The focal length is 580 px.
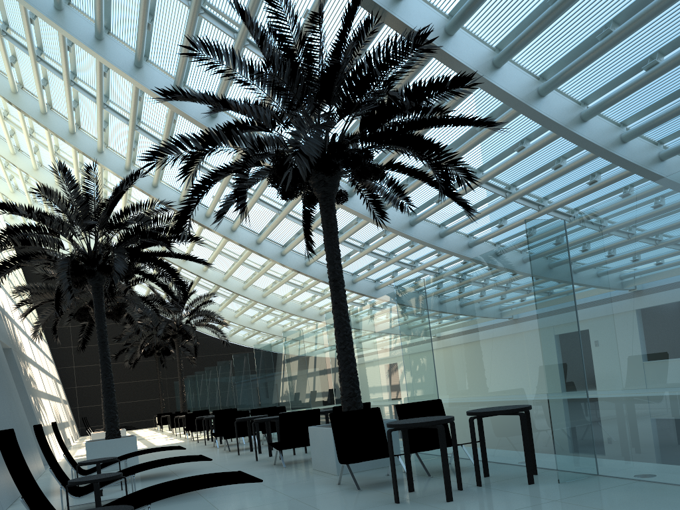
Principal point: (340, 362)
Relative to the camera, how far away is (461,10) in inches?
342

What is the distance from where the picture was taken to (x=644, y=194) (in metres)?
5.11

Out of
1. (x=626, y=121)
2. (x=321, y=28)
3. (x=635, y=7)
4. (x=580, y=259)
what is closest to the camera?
(x=580, y=259)

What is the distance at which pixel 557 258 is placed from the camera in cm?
591

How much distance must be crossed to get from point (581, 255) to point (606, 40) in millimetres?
4671

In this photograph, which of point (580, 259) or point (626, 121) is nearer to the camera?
point (580, 259)

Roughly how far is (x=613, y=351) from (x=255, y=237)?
1636cm

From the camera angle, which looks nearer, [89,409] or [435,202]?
[435,202]

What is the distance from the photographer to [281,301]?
88.2 ft

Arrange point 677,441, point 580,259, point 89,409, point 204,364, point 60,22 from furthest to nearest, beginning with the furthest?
point 204,364 > point 89,409 > point 60,22 > point 580,259 > point 677,441

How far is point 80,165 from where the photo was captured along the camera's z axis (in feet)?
69.8

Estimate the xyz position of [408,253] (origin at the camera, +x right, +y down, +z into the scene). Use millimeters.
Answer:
(2098, -3340, 17674)

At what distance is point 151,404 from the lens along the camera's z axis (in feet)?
120

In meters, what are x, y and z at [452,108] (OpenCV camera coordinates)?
(2.08, -4.71, 10.72)

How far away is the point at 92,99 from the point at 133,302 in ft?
19.0

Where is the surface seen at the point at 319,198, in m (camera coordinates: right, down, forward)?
(-0.32, -2.48, 8.77)

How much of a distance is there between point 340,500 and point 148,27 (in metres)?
11.1

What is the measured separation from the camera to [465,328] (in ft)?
25.5

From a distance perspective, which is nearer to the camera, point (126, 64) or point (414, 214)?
point (126, 64)

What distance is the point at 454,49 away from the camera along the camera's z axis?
9.16 meters

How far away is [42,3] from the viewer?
41.4 feet

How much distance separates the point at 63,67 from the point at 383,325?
11.5m

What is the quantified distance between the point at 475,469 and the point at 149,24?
11.4 m
